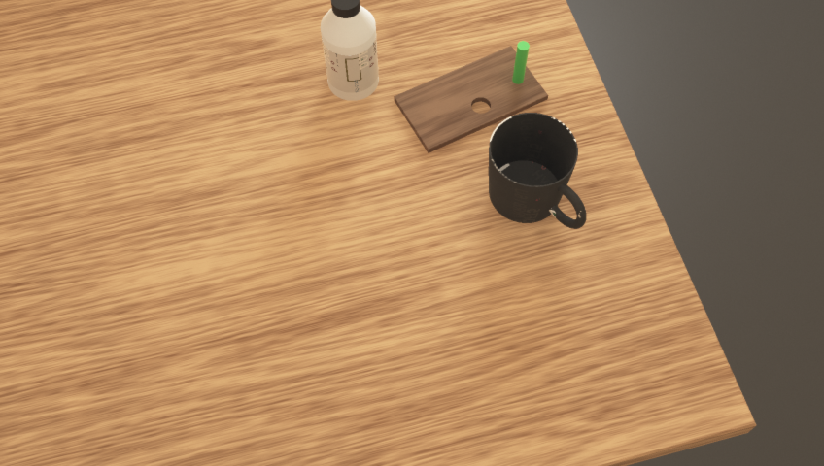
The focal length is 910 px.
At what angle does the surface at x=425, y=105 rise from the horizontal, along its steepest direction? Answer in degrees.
0 deg
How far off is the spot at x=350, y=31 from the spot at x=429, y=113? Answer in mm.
136 mm
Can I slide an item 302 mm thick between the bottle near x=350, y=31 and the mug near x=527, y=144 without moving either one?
no
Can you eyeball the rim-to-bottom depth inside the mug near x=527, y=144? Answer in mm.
81 mm
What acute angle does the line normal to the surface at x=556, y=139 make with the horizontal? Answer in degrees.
4 deg
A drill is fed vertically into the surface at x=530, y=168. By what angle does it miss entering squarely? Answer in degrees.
0 deg
